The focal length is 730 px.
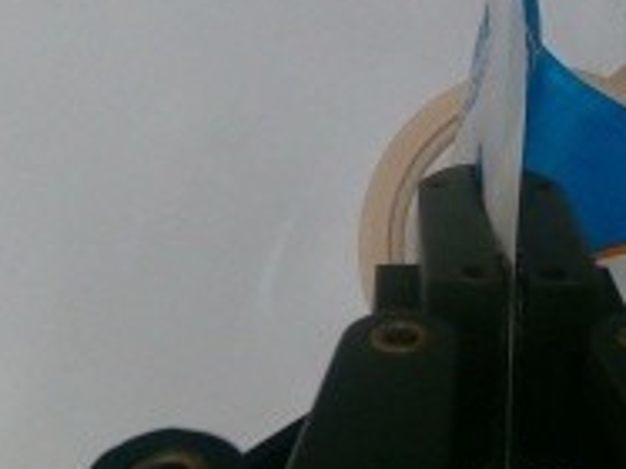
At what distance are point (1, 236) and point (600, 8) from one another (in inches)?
8.78

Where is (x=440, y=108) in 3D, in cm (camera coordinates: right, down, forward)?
(2.8, -2.7, 15.6)

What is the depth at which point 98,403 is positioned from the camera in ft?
0.835

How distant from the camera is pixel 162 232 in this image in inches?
10.20

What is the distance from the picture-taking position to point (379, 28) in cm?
25.8

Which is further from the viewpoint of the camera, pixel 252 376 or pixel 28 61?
pixel 28 61

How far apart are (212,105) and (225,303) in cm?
6.9

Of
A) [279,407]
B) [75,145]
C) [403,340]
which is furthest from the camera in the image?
[75,145]

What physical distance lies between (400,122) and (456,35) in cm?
3.8

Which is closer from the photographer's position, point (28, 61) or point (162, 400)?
point (162, 400)

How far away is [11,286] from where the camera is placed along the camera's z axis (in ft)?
0.866

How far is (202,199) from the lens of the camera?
0.848 feet

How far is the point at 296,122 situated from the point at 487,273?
17.6cm

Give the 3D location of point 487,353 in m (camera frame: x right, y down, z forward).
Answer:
(0.022, 0.015, 0.087)

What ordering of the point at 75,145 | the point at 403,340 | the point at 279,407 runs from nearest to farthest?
the point at 403,340 → the point at 279,407 → the point at 75,145

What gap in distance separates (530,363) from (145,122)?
0.676 feet

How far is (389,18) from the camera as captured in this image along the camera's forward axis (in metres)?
0.258

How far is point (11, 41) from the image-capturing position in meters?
0.276

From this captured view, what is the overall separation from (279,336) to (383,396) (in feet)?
0.594

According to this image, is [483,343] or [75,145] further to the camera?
[75,145]

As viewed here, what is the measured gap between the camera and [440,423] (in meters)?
0.064

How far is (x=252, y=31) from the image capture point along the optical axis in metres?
0.264

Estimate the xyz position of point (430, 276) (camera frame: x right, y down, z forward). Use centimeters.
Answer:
(1.5, 0.5, 8.9)
